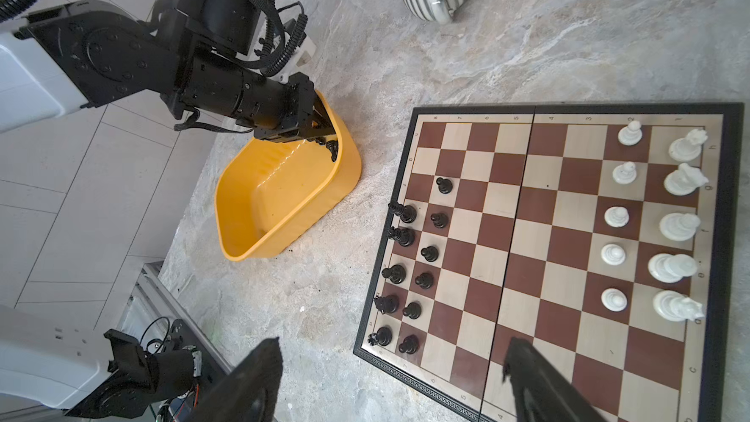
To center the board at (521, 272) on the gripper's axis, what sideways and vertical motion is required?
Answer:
Right: 123 millimeters, then down: 94 millimeters
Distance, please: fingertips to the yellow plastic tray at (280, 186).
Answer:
About 438 millimeters
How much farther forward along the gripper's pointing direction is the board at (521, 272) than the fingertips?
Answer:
About 143 millimeters
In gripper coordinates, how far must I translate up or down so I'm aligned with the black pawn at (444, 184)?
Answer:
Down: 46 millimeters
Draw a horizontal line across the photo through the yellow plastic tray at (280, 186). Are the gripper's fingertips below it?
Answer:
Yes
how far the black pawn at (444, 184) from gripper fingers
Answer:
About 234 millimeters
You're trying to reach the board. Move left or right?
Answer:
Right
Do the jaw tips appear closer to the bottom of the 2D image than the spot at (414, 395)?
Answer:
No
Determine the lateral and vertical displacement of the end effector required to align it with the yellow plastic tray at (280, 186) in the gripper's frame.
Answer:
Left: 183 millimeters, then down: 121 millimeters
